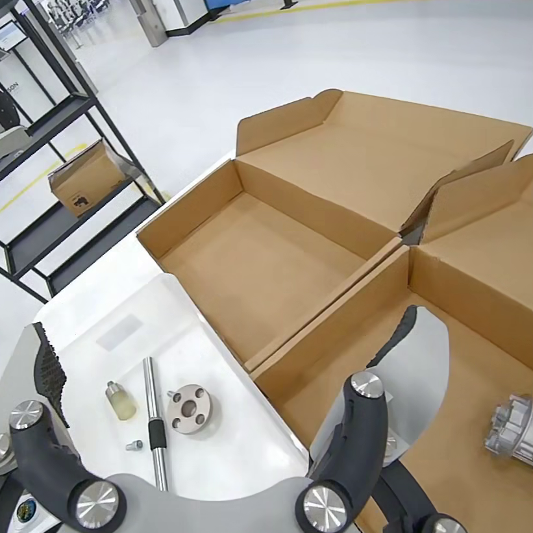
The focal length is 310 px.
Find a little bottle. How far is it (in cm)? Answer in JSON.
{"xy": [119, 401], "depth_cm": 41.5}
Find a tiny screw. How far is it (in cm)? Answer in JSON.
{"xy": [133, 446], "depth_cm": 38.7}
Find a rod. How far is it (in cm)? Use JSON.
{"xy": [154, 415], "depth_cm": 39.6}
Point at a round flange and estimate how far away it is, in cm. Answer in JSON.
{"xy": [188, 408], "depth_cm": 38.4}
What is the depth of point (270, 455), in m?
0.325
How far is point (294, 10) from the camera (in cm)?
278.2
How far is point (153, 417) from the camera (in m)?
0.391
